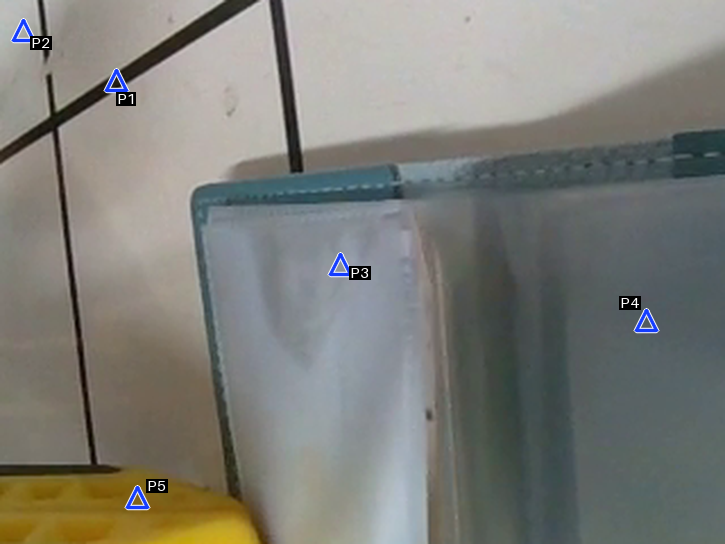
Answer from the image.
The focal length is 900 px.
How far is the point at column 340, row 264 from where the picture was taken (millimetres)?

144 mm.

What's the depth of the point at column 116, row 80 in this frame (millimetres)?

212 mm.

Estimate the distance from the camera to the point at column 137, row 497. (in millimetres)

168 mm.

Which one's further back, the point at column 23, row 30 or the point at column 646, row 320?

The point at column 23, row 30.

